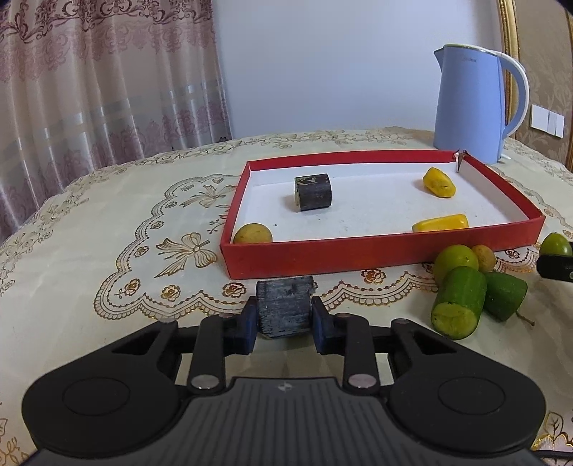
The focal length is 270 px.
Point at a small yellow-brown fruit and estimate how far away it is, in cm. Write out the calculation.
Position in the image: (253, 234)
Edge pixels: (235, 234), (271, 233)
Span in pixels = √((271 - 235)² + (234 - 233)²) = 36 px
True span ≈ 2.9 cm
Depth = focal length · true span / span in pixels = 270 · 2.9 / 36 = 21.8 cm
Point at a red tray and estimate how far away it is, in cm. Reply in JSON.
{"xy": [358, 249], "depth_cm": 18.8}
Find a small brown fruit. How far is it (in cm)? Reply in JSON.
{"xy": [484, 253], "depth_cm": 16.9}
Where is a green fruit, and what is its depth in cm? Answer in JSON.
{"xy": [455, 258], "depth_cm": 15.9}
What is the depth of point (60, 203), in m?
0.429
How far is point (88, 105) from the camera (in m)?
0.634
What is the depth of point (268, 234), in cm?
21.5
